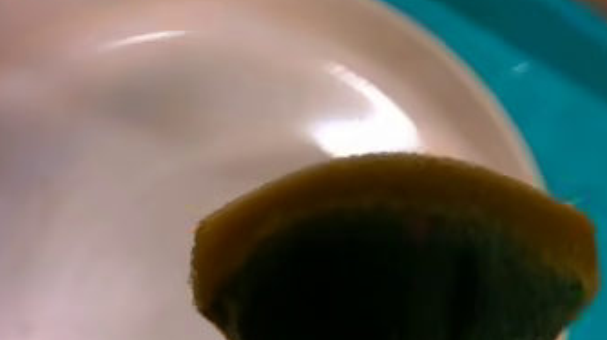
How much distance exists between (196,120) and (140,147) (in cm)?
1.6

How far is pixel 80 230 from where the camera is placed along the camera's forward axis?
159 millimetres

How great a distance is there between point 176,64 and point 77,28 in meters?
0.025

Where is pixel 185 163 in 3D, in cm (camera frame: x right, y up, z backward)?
(-3.0, 0.1, -16.1)

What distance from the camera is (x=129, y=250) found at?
16.1 centimetres

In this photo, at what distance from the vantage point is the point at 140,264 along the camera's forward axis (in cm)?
16.1

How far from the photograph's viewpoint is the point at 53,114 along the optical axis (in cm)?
15.7

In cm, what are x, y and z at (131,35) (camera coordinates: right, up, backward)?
(-4.3, 3.4, -15.8)

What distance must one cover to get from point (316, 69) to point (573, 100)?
0.255ft

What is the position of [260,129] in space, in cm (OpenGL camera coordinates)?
(-1.1, 1.1, -16.1)

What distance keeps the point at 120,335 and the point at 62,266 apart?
0.023 metres

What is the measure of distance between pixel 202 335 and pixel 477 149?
0.094m

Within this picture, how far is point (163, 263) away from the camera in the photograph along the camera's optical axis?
161 mm

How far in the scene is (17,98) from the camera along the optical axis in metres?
0.156

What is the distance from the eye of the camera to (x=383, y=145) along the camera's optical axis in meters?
0.165

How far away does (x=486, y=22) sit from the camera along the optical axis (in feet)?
0.542

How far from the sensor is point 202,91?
0.525 ft

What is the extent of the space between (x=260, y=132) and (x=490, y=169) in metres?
0.067
